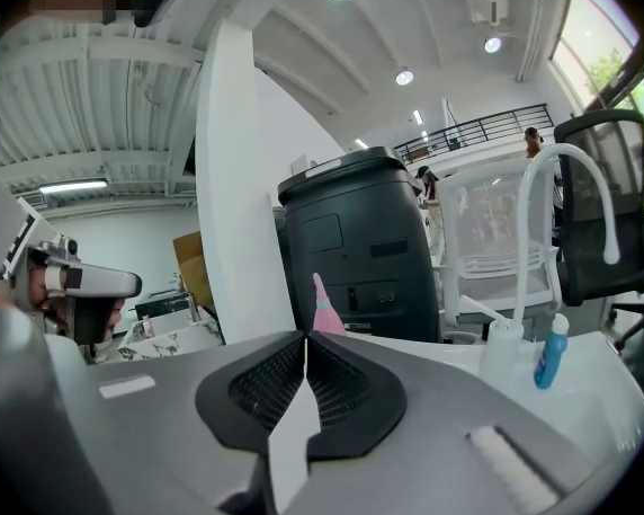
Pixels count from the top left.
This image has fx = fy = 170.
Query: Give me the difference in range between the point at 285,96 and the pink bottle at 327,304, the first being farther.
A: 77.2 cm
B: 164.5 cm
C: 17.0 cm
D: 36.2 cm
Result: B
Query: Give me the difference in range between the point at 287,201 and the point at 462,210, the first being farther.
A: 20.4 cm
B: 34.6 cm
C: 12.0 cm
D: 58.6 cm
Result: A
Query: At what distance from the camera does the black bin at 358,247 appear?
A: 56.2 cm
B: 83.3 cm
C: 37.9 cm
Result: A
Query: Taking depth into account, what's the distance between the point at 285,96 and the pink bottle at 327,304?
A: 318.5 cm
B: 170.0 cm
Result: A
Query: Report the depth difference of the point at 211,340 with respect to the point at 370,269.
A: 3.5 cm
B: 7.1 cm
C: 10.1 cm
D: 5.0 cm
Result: C
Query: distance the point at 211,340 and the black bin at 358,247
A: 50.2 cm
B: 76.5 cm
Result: B
